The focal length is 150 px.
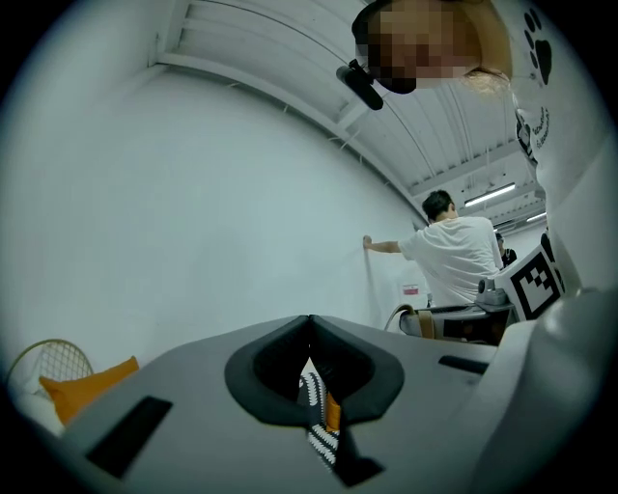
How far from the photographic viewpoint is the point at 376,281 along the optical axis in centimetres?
128.4

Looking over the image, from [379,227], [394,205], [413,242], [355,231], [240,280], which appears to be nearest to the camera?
[240,280]

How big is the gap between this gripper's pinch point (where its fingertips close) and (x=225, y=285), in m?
0.66

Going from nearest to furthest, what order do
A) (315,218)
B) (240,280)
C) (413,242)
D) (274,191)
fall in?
(240,280) < (413,242) < (274,191) < (315,218)

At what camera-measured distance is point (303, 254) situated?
91.2cm

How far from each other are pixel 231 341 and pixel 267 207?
2.811 ft

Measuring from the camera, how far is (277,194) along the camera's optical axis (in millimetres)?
912

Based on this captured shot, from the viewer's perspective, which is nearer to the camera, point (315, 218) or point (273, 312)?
point (273, 312)

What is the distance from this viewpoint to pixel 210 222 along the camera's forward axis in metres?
0.64

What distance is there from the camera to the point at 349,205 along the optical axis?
133.7 cm

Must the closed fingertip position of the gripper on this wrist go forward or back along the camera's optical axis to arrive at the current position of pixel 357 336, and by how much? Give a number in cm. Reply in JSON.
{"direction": "back", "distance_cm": 3.5}

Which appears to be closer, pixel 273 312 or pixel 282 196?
pixel 273 312

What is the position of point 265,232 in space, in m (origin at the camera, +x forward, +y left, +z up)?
(0.802, 0.246, 0.078)

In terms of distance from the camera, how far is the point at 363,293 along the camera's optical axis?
3.749 feet

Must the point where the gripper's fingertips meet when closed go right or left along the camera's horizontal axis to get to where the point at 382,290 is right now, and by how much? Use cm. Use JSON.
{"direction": "right", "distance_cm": 72.3}

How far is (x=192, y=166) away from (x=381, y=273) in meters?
1.73

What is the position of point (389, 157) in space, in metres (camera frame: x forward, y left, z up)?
(1.804, -1.197, 1.308)

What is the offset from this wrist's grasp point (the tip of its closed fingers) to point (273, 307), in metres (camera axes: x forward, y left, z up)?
(0.611, 0.191, -0.270)

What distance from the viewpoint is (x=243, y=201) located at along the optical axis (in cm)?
77.0

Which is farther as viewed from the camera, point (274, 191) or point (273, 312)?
point (274, 191)

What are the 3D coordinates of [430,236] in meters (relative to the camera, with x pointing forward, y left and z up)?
(0.665, -0.667, 0.050)

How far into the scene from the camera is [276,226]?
85.5 centimetres

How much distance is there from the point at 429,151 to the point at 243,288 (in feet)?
9.09

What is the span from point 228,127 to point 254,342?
1.29m

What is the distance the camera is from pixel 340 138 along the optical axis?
1.43m

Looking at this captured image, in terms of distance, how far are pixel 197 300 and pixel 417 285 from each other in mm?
1823

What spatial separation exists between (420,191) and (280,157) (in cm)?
258.5
